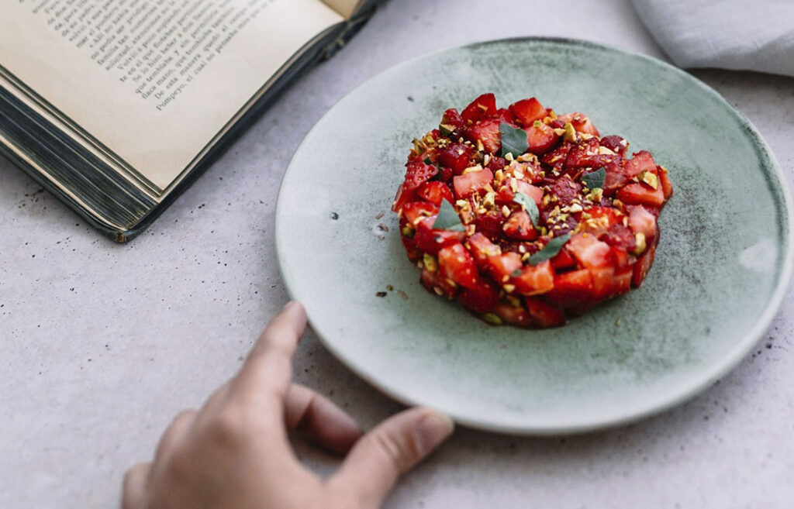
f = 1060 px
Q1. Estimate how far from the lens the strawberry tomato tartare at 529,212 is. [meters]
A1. 0.39 meters

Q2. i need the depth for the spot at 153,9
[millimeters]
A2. 472 millimeters

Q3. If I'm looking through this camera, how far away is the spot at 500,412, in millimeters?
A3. 358 millimeters

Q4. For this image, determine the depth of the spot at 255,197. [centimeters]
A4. 46 centimeters

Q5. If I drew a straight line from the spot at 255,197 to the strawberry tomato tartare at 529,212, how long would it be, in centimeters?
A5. 13 centimeters

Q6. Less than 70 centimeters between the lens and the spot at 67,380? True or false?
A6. True

